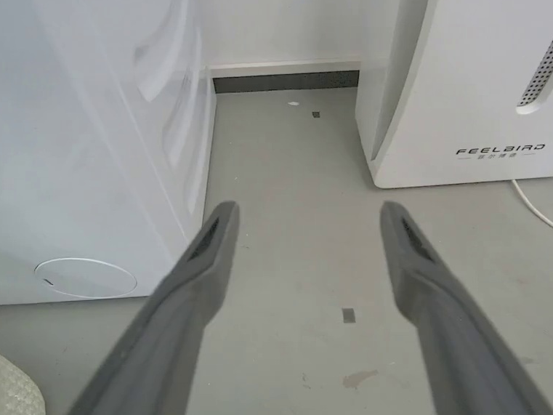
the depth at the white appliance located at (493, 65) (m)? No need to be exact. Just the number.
0.40
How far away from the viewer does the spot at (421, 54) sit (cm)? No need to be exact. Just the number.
40
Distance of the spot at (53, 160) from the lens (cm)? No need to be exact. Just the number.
30
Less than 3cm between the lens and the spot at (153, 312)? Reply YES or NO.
NO.
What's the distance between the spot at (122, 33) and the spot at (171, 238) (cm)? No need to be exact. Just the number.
22
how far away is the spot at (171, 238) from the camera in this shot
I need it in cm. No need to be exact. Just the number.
43
